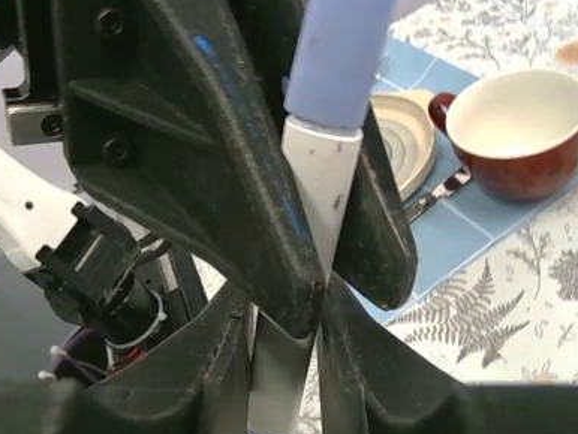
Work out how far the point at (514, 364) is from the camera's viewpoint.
The point at (514, 364) sits about 16 in away.
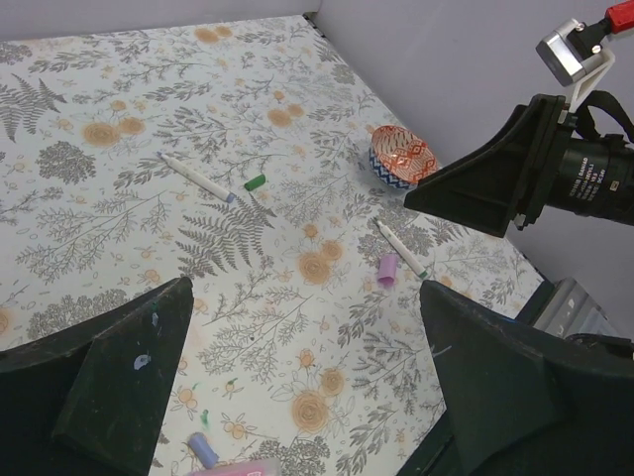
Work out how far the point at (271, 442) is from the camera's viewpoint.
The point at (271, 442) sits about 15 in away.
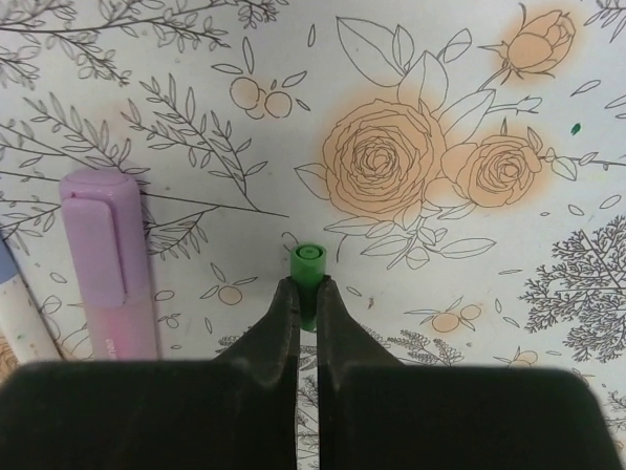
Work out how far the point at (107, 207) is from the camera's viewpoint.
The point at (107, 207) sits about 5 in away.
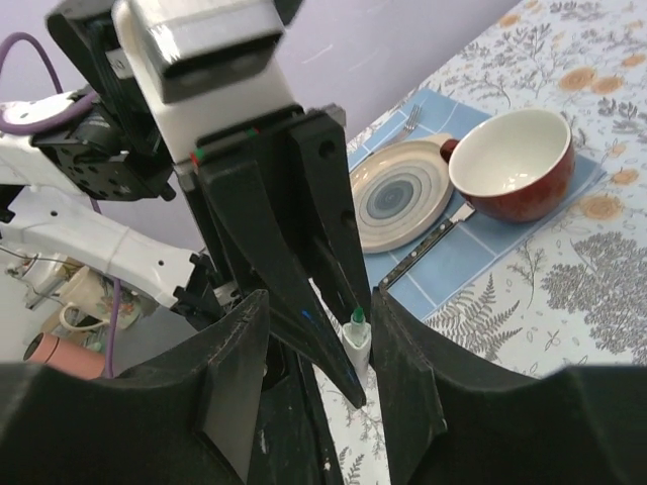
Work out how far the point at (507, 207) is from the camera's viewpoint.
The point at (507, 207) sits about 15 in away.
